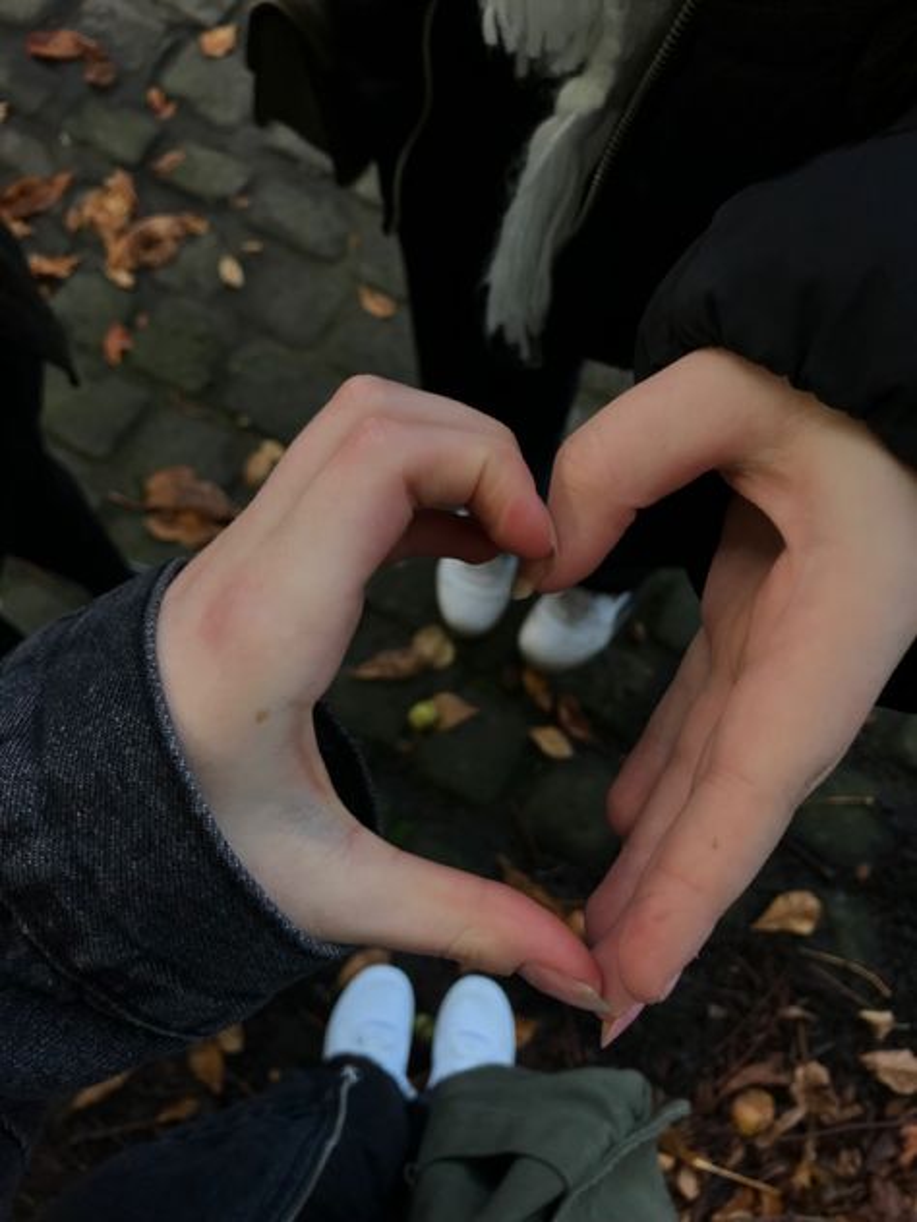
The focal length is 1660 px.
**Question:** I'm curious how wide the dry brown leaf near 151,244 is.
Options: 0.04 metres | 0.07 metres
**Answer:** 0.07 metres

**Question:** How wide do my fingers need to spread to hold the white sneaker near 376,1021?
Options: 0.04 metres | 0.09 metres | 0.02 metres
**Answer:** 0.09 metres

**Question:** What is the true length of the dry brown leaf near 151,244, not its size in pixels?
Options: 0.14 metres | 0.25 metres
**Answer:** 0.14 metres

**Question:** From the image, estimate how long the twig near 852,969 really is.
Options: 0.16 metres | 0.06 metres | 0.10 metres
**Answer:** 0.10 metres

